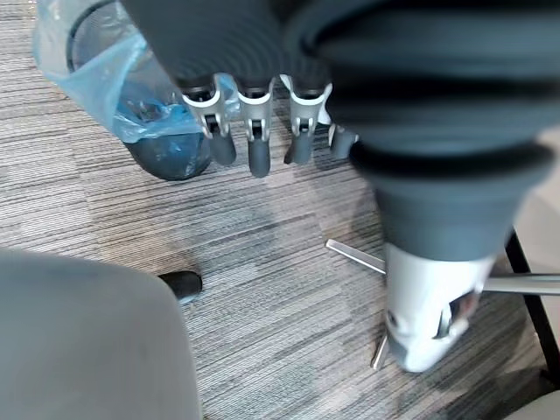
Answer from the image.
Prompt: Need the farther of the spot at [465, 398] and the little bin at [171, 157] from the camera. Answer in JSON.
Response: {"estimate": "spot at [465, 398]"}

